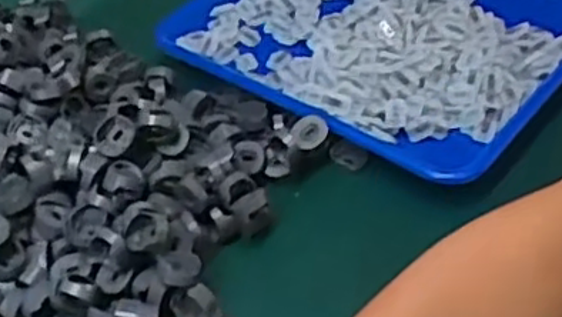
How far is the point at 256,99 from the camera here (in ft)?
2.23

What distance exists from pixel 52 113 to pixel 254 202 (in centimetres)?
17.7

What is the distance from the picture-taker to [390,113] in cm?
64.5

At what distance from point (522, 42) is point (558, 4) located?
5.6cm

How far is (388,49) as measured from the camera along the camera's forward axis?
66.7cm

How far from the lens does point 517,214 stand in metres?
0.45

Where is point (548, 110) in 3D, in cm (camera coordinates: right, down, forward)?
(19.9, -3.5, 63.2)

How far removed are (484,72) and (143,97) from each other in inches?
10.51

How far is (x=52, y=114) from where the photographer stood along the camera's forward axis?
25.89 inches

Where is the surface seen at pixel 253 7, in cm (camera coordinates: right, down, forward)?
(-2.5, -13.6, 77.7)

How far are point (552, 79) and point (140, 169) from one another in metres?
0.31

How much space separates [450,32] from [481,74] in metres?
0.04

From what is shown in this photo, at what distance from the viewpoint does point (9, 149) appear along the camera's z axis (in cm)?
60.3

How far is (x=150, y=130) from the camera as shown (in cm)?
61.0

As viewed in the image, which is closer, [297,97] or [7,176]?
[7,176]

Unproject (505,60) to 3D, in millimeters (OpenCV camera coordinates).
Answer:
(176, -77, 666)

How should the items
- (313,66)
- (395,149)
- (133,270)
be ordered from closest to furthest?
(133,270) < (395,149) < (313,66)

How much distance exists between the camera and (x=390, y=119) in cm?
64.5

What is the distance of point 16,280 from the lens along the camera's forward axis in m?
0.58

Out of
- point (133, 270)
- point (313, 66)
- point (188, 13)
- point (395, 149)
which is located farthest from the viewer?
point (188, 13)

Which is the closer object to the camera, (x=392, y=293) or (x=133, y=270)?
(x=392, y=293)

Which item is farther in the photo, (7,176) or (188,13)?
(188,13)

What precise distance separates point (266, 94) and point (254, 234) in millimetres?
122
